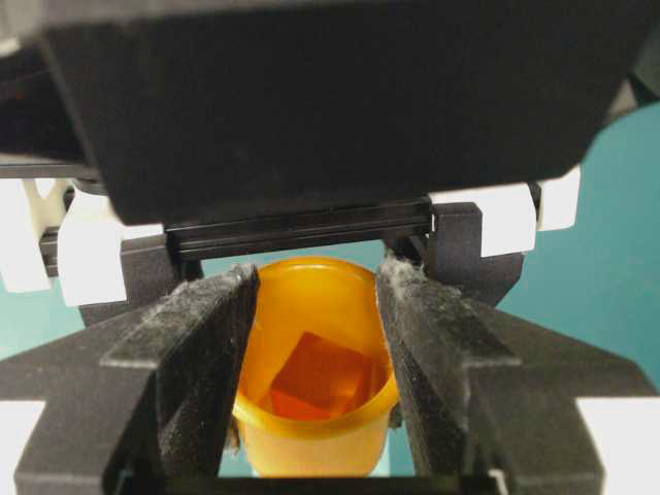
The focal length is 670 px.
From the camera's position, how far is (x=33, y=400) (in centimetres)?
8.1

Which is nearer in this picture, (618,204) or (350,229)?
(350,229)

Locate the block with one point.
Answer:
(324, 375)

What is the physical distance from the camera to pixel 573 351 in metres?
0.10

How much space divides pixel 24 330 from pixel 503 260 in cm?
28.5

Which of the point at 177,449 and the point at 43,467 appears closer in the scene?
the point at 43,467

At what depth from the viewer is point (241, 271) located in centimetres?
15.5

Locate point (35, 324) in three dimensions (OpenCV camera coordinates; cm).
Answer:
(-15.8, 3.7, 36.5)

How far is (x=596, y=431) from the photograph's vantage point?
0.08m

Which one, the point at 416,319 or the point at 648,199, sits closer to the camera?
the point at 416,319

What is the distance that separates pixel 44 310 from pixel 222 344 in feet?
0.89

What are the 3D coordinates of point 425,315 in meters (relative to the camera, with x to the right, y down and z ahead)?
(0.017, 0.010, 0.116)

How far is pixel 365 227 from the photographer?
17.2cm

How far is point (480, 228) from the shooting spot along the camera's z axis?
0.17m

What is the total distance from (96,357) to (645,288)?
35.5 cm

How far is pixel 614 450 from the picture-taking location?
0.254ft

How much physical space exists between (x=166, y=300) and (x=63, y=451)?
0.05 m

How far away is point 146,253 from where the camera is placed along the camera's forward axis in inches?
6.28
